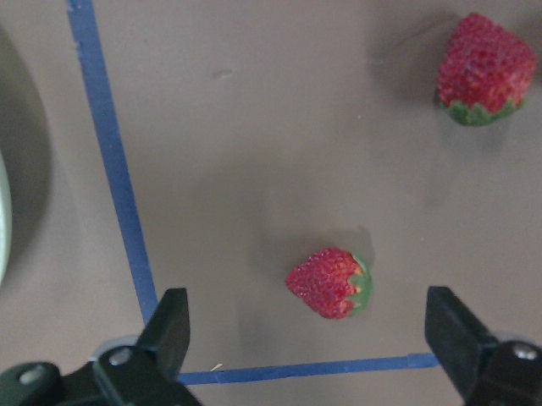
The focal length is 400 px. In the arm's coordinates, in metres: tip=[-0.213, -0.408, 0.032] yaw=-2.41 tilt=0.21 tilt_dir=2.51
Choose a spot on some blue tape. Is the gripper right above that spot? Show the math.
Blue tape: at (81, 16)
Where the gripper would land: (301, 266)
Gap right in the image ≈ -0.081 m
Gap up in the image ≈ 0.105 m
Image right, in the arm's axes = (cos(yaw), sin(yaw)) = (cos(-2.41), sin(-2.41)) = (-0.744, -0.668)
Image up, in the arm's axes = (-sin(yaw), cos(yaw)) = (0.668, -0.744)
Move = gap right × image right + gap up × image up = -0.081 × (-0.744, -0.668) + 0.105 × (0.668, -0.744) = (0.130, -0.024) m
Goal = tip + move = (-0.213, -0.408) + (0.130, -0.024) = (-0.083, -0.432) m
Distance to move = √(0.130² + (-0.024)²) = 0.132 m
Lined up (within 0.02 m)? 0.132 ≥ 0.02, so no
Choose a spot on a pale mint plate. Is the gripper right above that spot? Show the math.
Pale mint plate: at (4, 185)
Where the gripper would land: (301, 266)
Gap right in the image ≈ -0.112 m
Gap up in the image ≈ 0.048 m
Image right, in the arm's axes = (cos(yaw), sin(yaw)) = (cos(-2.41), sin(-2.41)) = (-0.744, -0.668)
Image up, in the arm's axes = (-sin(yaw), cos(yaw)) = (0.668, -0.744)
Move = gap right × image right + gap up × image up = -0.112 × (-0.744, -0.668) + 0.048 × (0.668, -0.744) = (0.115, 0.039) m
Goal = tip + move = (-0.213, -0.408) + (0.115, 0.039) = (-0.098, -0.369) m
Distance to move = √(0.115² + 0.039²) = 0.121 m
Lined up (within 0.02 m)? 0.121 ≥ 0.02, so no
